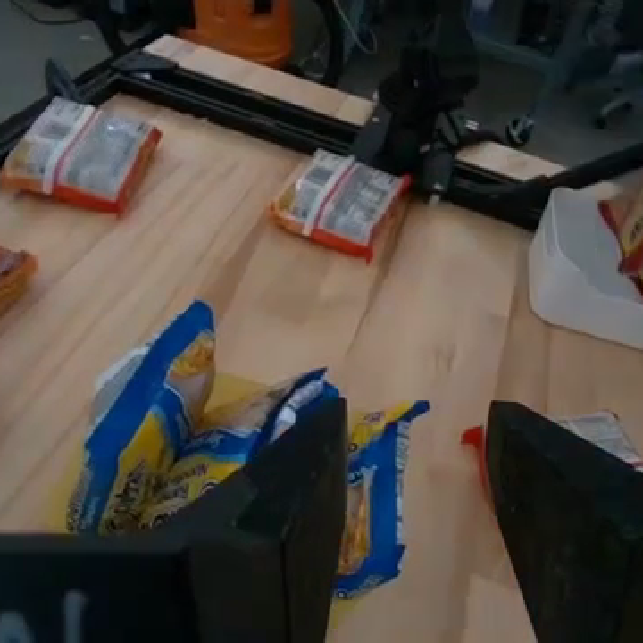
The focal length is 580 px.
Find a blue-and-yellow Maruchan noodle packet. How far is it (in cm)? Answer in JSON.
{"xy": [372, 552], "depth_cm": 28.6}
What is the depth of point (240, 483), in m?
0.070
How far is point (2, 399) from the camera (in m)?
0.406
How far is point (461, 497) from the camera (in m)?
0.436
